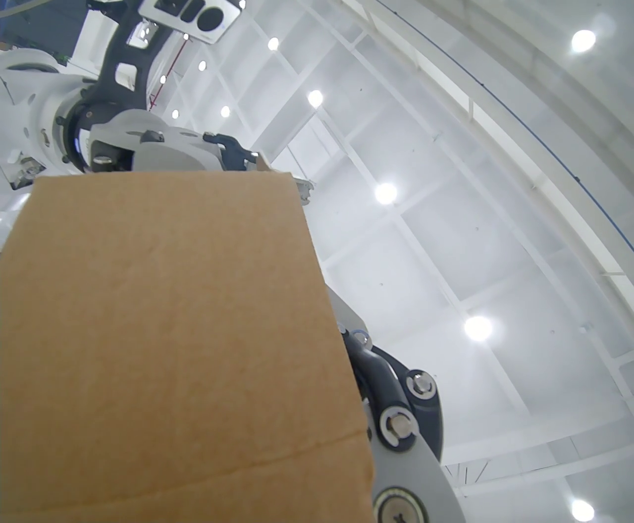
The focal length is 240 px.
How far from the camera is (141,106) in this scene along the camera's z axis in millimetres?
170

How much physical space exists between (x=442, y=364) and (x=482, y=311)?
150.1 centimetres

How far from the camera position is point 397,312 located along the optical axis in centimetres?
573.0

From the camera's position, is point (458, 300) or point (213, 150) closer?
point (213, 150)

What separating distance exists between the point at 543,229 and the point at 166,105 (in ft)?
33.684

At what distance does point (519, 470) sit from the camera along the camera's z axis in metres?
4.441

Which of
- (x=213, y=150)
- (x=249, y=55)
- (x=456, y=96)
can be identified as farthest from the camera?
(x=249, y=55)

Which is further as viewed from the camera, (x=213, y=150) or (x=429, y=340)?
(x=429, y=340)

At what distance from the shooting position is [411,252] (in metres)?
5.422

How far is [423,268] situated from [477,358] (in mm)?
2192

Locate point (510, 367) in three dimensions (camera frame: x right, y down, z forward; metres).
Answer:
(4.011, 1.976, 4.474)

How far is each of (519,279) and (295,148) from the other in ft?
19.173

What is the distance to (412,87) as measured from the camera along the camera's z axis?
15.313 feet

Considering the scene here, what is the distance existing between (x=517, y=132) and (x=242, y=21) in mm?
7085

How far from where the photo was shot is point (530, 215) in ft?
13.286

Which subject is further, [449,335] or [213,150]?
[449,335]

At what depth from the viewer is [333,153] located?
586.3 centimetres

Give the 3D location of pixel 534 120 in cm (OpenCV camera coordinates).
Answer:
(376.1, -246.6, 361.2)

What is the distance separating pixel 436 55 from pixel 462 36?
63.6 centimetres

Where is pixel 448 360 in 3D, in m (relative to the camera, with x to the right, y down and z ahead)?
(3.111, 2.064, 5.174)

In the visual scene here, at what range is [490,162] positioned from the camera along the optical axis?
4.243 metres

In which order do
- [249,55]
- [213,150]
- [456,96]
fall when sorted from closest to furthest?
[213,150] → [456,96] → [249,55]

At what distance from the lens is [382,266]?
5.783 meters
